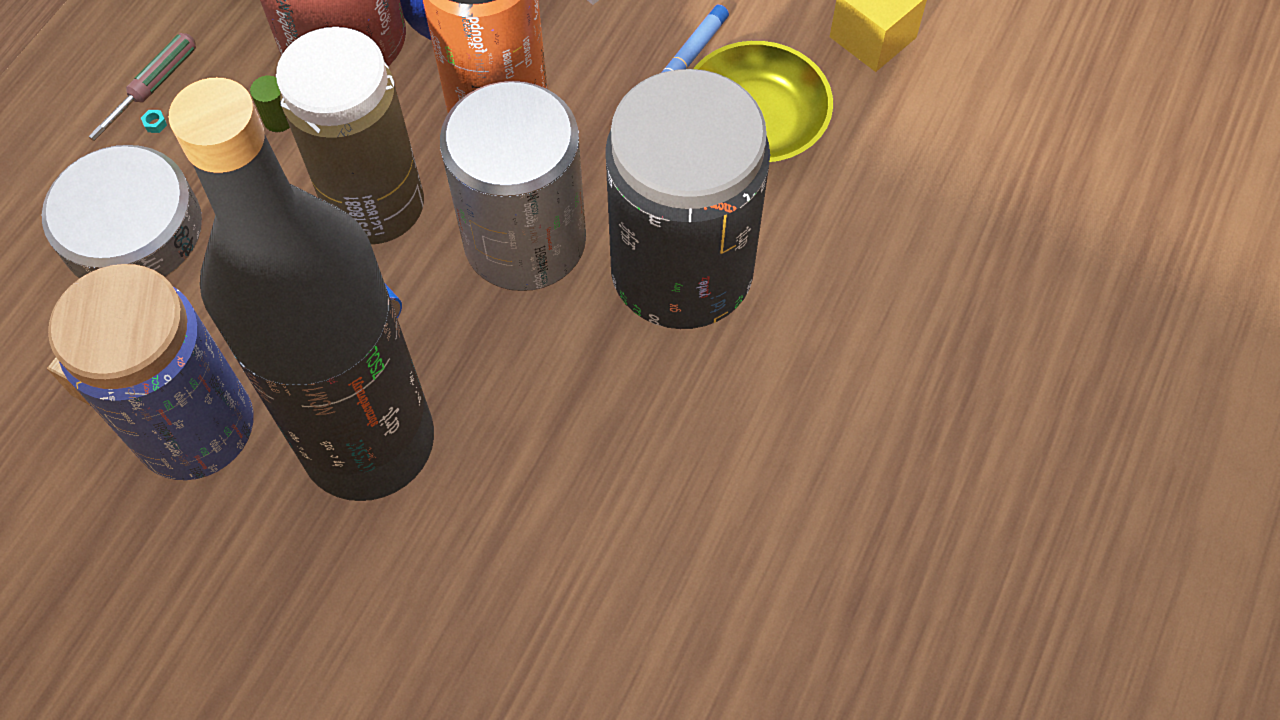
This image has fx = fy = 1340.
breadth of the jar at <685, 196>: 8cm
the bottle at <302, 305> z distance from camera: 56cm
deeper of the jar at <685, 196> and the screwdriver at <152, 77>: the screwdriver
